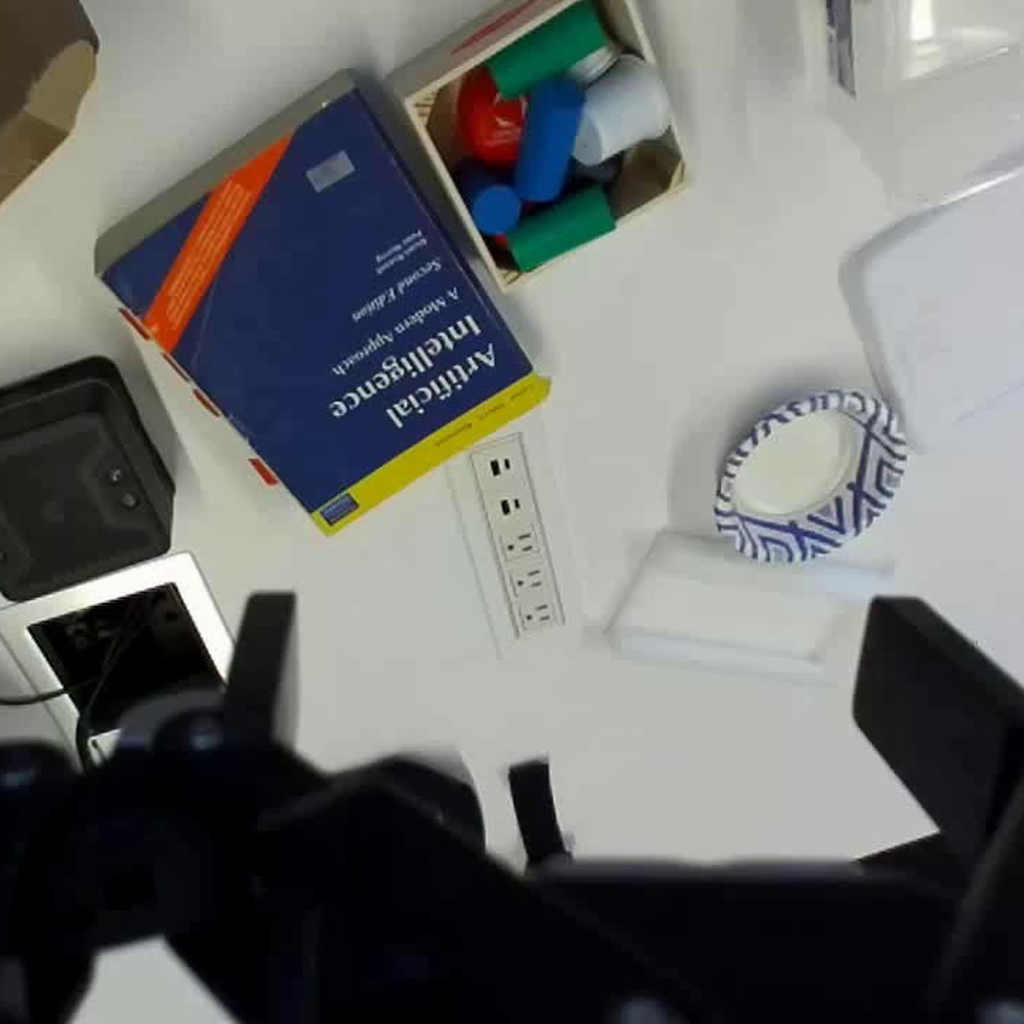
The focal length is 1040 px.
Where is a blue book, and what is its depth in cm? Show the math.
Pixel: (343, 313)
Opposite edges: (223, 151), (436, 465)
Span in pixels = √((436 − 223)² + (465 − 151)²) = 379 px
Real span ≈ 24.5 cm
Distance from the camera = focal length × real span / span in pixels = 1040 × 24.5 / 379 = 67.2 cm
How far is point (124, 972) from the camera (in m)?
1.000
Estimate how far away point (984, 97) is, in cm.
67.5
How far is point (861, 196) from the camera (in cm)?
70.3
